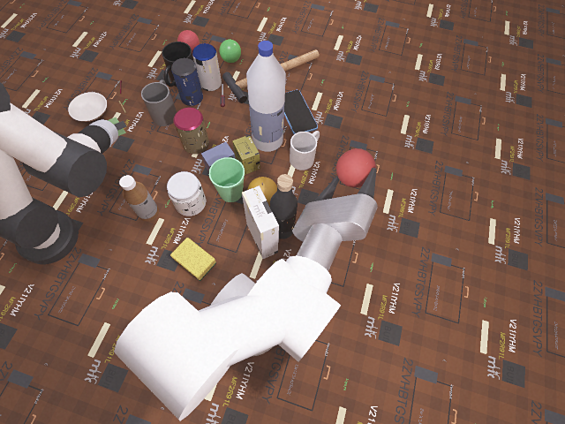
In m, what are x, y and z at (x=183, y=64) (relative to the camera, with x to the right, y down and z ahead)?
(-0.267, -0.396, 0.975)

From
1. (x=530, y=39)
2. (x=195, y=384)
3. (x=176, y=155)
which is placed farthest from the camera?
(x=530, y=39)

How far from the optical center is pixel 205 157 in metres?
0.919

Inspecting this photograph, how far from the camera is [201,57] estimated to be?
988 mm

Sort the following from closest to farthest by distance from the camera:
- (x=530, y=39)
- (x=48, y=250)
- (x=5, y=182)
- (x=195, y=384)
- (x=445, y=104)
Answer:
(x=195, y=384) < (x=5, y=182) < (x=48, y=250) < (x=445, y=104) < (x=530, y=39)

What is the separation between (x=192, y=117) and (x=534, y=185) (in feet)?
3.042

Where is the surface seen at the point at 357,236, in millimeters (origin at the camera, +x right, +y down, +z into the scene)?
(123, 40, 598)

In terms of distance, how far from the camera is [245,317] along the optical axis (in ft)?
1.565

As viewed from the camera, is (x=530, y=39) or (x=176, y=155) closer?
(x=176, y=155)

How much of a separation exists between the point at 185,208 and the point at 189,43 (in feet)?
1.855

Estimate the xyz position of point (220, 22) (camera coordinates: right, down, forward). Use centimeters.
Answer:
(-21.2, -64.4, 123.1)

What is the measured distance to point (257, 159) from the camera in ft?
3.068

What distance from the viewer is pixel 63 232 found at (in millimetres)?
851

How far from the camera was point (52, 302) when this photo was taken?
2.676 feet

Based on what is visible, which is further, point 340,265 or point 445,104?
point 445,104

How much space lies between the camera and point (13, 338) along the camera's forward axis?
78.1 centimetres

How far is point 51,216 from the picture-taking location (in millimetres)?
780

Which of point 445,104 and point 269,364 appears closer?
point 269,364

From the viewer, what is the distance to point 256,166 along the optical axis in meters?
0.962

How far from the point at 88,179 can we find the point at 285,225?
41.6 cm

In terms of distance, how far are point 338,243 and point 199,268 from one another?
1.199 ft

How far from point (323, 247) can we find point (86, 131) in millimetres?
584

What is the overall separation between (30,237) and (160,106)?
0.443 meters
